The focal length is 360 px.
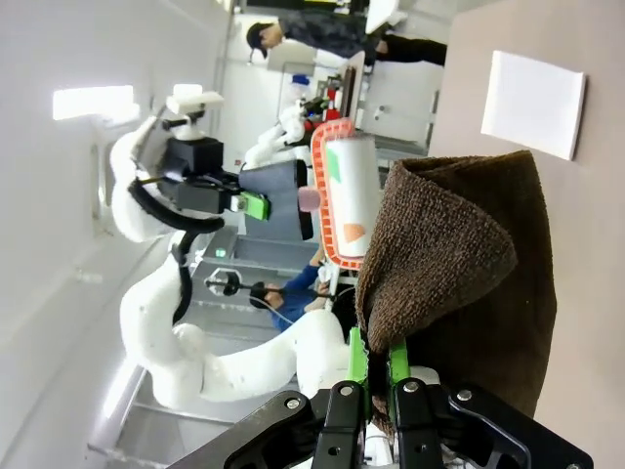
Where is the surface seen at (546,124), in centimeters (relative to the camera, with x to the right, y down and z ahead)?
(26.1, -13.1, 31.3)

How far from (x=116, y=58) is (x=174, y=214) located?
247.9 centimetres

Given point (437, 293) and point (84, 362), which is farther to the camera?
point (84, 362)

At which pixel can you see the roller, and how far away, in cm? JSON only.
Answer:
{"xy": [351, 195], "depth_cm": 28.4}

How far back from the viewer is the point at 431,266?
0.111 meters

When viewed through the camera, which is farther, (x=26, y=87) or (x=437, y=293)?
(x=26, y=87)

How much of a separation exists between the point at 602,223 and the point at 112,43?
9.127 ft

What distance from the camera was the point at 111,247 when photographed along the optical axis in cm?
249.9

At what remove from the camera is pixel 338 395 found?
98 millimetres

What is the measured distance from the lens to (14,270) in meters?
1.423

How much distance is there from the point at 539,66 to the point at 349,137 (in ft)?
0.822

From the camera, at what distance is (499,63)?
1.077 feet

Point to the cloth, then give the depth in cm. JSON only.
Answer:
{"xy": [459, 282], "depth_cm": 10.8}

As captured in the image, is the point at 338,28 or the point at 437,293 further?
the point at 338,28

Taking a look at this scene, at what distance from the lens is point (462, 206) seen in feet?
0.338

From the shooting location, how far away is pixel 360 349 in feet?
0.411

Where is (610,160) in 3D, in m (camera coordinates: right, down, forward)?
(0.304, -0.084, 0.256)

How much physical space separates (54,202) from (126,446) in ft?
6.927

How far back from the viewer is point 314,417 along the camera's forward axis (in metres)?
0.094
